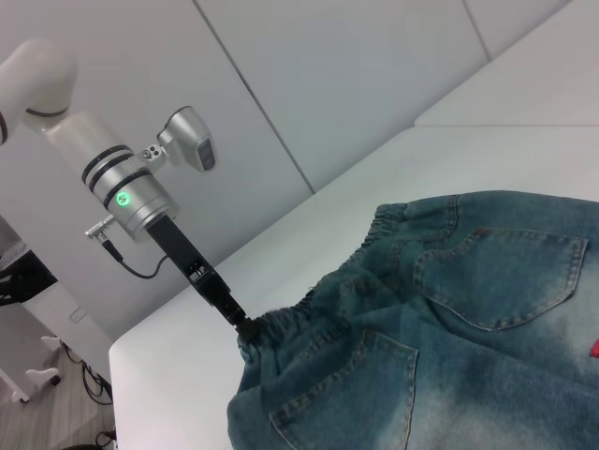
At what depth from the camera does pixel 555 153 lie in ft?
1.97

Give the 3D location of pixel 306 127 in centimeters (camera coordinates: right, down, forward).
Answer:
(0.1, -16.1, 92.7)

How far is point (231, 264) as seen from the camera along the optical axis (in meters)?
0.87

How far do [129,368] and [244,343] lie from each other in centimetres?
24.2

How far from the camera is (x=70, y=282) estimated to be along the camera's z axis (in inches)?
34.91

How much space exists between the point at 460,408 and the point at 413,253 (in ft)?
0.69

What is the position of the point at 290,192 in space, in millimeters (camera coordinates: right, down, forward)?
(-25, -56, 939)

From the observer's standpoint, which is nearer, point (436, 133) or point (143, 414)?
point (143, 414)

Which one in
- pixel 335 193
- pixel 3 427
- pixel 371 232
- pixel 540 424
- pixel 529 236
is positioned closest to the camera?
pixel 540 424

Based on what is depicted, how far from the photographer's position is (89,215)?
0.85 meters

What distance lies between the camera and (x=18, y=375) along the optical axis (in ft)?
9.71

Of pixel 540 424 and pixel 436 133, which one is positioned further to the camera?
pixel 436 133

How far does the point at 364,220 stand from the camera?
0.73 meters

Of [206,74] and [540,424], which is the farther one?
[206,74]

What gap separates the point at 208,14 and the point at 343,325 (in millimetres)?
531

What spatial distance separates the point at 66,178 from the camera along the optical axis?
82.3cm

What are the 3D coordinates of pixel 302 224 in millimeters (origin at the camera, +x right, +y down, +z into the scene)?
(-5, -3, 843)

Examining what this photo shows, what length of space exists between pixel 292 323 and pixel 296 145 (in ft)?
1.37

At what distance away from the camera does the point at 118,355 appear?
819mm

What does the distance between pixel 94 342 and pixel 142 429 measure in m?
1.43

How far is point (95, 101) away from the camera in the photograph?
80.5cm

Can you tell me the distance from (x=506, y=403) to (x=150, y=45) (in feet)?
2.24

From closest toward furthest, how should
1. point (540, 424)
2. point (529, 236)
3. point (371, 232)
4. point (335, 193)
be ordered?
point (540, 424)
point (529, 236)
point (371, 232)
point (335, 193)
